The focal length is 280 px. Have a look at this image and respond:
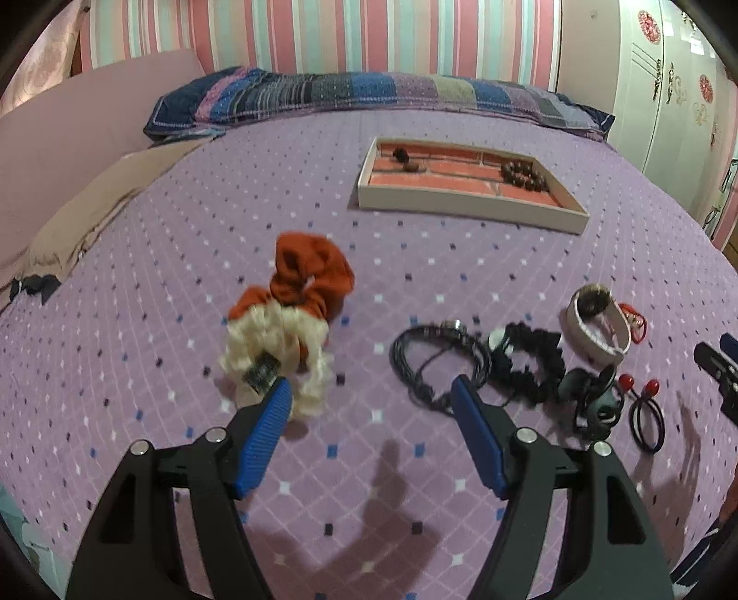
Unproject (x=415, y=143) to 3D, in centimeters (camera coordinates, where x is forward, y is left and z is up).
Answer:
(48.9, -8.9, 31.0)

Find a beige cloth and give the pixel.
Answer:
[92,207]

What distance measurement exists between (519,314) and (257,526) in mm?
261

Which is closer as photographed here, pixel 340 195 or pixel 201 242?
pixel 201 242

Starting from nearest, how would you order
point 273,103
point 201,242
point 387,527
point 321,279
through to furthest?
point 387,527 → point 321,279 → point 201,242 → point 273,103

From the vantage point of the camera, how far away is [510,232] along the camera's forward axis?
32.0 centimetres

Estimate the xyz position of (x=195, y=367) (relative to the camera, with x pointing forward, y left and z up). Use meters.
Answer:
(0.194, 0.141, -0.052)

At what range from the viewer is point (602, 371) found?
14.0 cm

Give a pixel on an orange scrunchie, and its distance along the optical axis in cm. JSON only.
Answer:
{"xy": [313, 273], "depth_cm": 20.7}

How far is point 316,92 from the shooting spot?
0.872 meters

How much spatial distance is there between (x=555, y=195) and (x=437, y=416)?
444 mm

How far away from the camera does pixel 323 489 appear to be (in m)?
0.142

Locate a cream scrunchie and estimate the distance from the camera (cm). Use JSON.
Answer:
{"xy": [276, 355], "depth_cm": 16.3}

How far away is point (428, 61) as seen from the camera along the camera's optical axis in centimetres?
119.3

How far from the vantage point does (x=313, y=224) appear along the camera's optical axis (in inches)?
13.13

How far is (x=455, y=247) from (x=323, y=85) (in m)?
1.028

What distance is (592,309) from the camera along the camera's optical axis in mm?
213

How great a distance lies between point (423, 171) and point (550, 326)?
1.111 ft

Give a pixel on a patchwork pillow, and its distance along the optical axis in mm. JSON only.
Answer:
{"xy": [369, 93], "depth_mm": 872}

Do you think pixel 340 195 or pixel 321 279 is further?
pixel 340 195

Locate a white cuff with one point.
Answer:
[595,333]

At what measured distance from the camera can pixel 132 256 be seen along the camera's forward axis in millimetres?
316

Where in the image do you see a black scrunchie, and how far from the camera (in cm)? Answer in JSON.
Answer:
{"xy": [530, 364], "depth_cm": 19.4}
